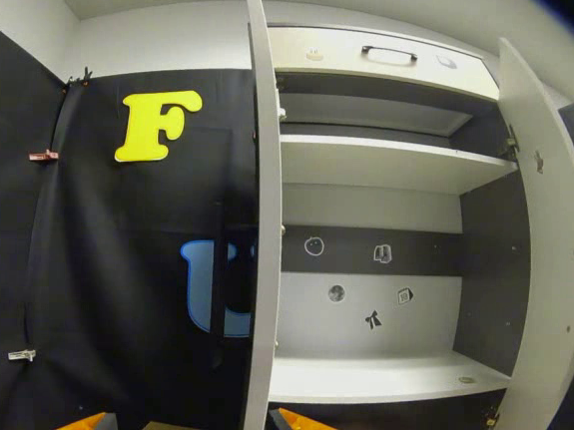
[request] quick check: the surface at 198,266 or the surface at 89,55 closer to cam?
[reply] the surface at 198,266
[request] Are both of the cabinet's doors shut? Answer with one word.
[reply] No
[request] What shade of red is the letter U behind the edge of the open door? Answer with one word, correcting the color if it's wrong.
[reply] Blue
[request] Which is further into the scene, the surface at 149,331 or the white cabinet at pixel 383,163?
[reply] the surface at 149,331
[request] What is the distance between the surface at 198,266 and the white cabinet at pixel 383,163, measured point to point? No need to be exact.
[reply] roughly 25 inches
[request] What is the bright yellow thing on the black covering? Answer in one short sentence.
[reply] It is a large letter F.
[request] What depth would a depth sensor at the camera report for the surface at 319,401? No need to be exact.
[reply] roughly 17 inches
